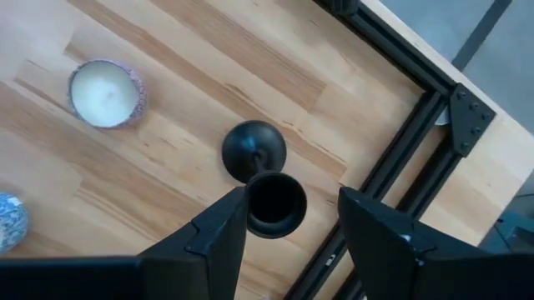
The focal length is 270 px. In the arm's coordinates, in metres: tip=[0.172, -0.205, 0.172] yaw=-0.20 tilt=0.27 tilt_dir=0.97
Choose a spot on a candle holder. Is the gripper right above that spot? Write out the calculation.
Candle holder: at (254, 151)
Going straight down, the gripper lands at: (289, 182)
Error right in the picture ≈ -0.011 m
Error up in the picture ≈ -0.002 m
Picture right, in the arm's axes = (cos(yaw), sin(yaw)) = (cos(-0.20), sin(-0.20)) = (0.980, -0.199)
Picture up, in the arm's axes = (-sin(yaw), cos(yaw)) = (0.199, 0.980)
Move = error right × picture right + error up × picture up = -0.011 × (0.980, -0.199) + (-0.002) × (0.199, 0.980) = (-0.011, 0.000) m
Goal = tip + move = (0.172, -0.205) + (-0.011, 0.000) = (0.161, -0.205) m
Distance to move = √((-0.011)² + 0.000²) = 0.011 m
Lined up (within 0.02 m)? 0.011 < 0.02, so yes
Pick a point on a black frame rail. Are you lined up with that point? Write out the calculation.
Black frame rail: at (447, 96)
Going straight down, the gripper lands at: (289, 182)
Error right in the picture ≈ 0.204 m
Error up in the picture ≈ 0.058 m
Picture right, in the arm's axes = (cos(yaw), sin(yaw)) = (cos(-0.20), sin(-0.20)) = (0.980, -0.199)
Picture up, in the arm's axes = (-sin(yaw), cos(yaw)) = (0.199, 0.980)
Move = error right × picture right + error up × picture up = 0.204 × (0.980, -0.199) + 0.058 × (0.199, 0.980) = (0.211, 0.016) m
Goal = tip + move = (0.172, -0.205) + (0.211, 0.016) = (0.383, -0.189) m
Distance to move = √(0.211² + 0.016²) = 0.212 m
Lined up (within 0.02 m)? 0.212 ≥ 0.02, so no
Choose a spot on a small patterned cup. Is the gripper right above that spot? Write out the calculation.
Small patterned cup: at (13, 212)
Going straight down, the gripper lands at: (289, 182)
Error right in the picture ≈ -0.234 m
Error up in the picture ≈ -0.057 m
Picture right, in the arm's axes = (cos(yaw), sin(yaw)) = (cos(-0.20), sin(-0.20)) = (0.980, -0.199)
Picture up, in the arm's axes = (-sin(yaw), cos(yaw)) = (0.199, 0.980)
Move = error right × picture right + error up × picture up = -0.234 × (0.980, -0.199) + (-0.057) × (0.199, 0.980) = (-0.241, -0.009) m
Goal = tip + move = (0.172, -0.205) + (-0.241, -0.009) = (-0.069, -0.214) m
Distance to move = √((-0.241)² + (-0.009)²) = 0.241 m
Lined up (within 0.02 m)? 0.241 ≥ 0.02, so no
